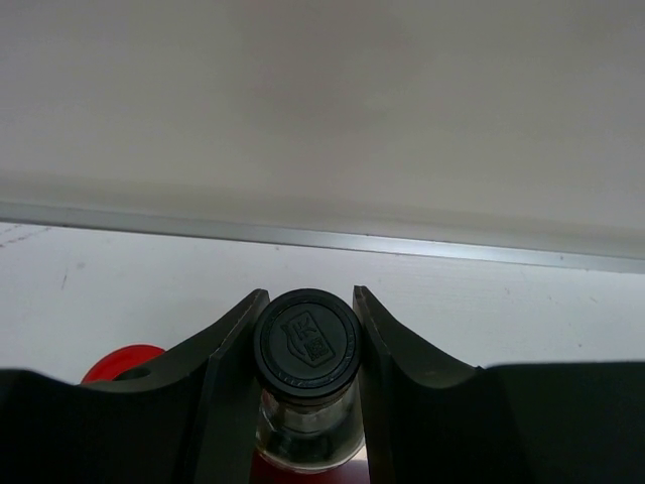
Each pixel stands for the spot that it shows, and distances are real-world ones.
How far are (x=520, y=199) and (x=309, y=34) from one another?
0.262 meters

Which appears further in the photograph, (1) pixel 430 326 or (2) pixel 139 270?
(2) pixel 139 270

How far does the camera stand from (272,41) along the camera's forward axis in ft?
0.875

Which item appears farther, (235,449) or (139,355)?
(139,355)

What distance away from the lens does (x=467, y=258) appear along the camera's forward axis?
43.9cm

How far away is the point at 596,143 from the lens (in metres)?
0.313

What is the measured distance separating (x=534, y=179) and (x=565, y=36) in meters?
0.146

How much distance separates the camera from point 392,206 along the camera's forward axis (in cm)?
42.6

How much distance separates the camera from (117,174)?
422 mm

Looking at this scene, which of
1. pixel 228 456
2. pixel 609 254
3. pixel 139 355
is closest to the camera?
pixel 228 456

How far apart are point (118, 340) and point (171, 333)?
0.052 m

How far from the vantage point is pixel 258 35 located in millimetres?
264

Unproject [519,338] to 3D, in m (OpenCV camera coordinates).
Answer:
(0.194, 0.092, 0.392)

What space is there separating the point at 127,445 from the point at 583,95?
0.334 m

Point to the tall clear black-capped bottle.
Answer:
(307, 340)

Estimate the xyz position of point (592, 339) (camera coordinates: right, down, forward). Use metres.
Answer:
(0.268, 0.094, 0.392)

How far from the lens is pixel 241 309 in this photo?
0.388 feet

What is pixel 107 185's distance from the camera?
438 millimetres
